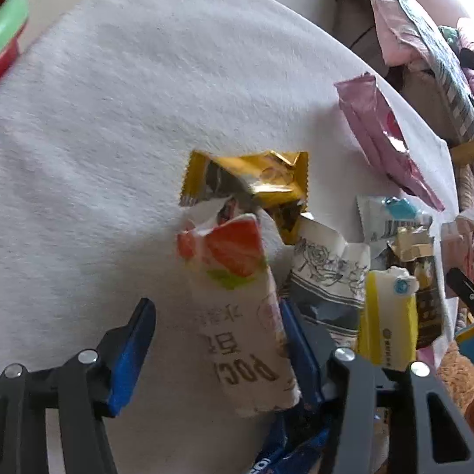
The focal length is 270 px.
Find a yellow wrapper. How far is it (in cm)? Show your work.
Location: (269, 180)
Edge pixels: (186, 171), (306, 200)
Apparent size = √((306 − 186)² + (200 − 171)²) = 123 px
True size ≈ 5.8 cm
Distance from the camera = focal length × true size ÷ apparent size = 270 × 5.8 ÷ 123 = 12.7 cm
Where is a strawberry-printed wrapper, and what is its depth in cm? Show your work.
Location: (228, 273)
Edge pixels: (198, 318), (277, 298)
Apparent size = √((277 − 198)² + (318 − 298)²) = 81 px
True size ≈ 3.1 cm
Distance from the camera = focal length × true size ÷ apparent size = 270 × 3.1 ÷ 81 = 10.3 cm
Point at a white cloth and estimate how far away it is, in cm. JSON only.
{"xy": [50, 224], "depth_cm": 11.2}
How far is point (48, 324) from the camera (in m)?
0.104
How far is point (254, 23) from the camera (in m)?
0.187
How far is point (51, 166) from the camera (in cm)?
11.5
